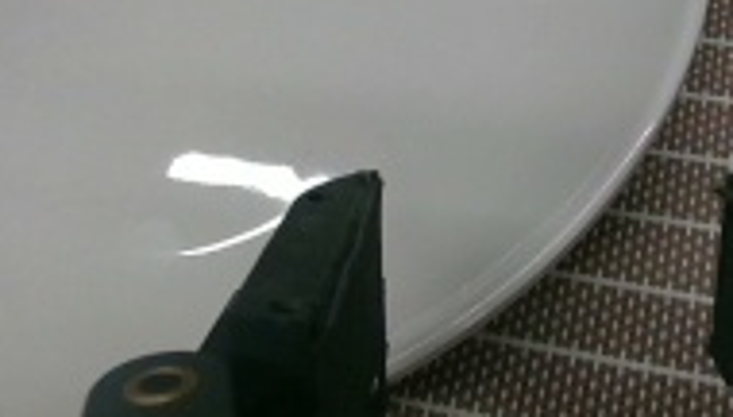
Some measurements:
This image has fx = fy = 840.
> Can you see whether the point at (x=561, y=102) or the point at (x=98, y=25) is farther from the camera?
The point at (x=98, y=25)
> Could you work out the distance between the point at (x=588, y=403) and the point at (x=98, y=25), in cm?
13 cm
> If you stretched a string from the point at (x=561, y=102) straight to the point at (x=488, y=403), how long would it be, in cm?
5 cm
